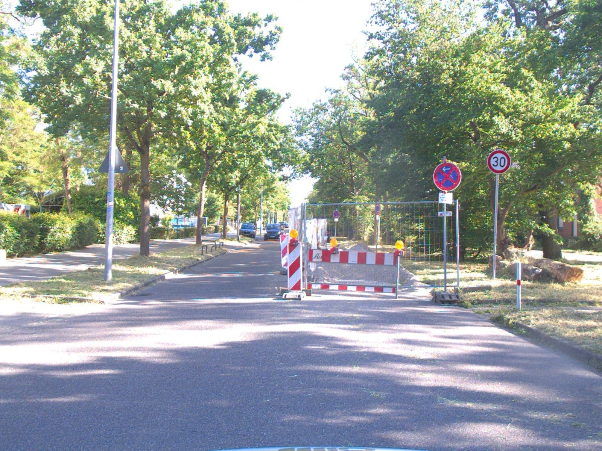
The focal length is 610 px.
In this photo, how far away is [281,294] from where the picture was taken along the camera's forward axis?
44.6 feet

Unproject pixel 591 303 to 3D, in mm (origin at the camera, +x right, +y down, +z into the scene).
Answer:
(5996, 1528, 12608)

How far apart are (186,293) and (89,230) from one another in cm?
1710

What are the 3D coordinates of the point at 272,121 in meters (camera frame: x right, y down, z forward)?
(-1.80, -6.34, 38.62)

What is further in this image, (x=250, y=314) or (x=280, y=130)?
(x=280, y=130)

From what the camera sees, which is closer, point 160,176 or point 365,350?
point 365,350

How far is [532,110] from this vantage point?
66.4ft

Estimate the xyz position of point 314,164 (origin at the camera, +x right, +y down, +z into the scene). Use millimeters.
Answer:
(1167, -4933, 51143)

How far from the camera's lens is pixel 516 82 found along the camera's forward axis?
2199 cm

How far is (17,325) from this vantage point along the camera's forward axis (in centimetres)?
977

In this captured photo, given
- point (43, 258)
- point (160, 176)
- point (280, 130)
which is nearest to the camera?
point (43, 258)

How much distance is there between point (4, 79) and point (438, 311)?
20.5m

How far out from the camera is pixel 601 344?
755 cm

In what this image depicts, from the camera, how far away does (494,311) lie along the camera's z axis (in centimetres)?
1147

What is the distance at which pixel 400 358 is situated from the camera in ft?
23.4

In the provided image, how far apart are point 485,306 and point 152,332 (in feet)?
22.2

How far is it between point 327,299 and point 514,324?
13.7 ft

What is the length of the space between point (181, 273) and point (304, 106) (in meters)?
32.3

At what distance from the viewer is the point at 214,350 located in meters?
7.62

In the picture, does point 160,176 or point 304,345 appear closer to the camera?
point 304,345

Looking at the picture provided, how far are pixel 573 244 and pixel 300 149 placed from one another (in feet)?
81.7

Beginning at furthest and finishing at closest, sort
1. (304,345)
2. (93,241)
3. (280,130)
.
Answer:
(280,130)
(93,241)
(304,345)

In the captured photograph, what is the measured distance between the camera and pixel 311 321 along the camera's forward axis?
973 centimetres
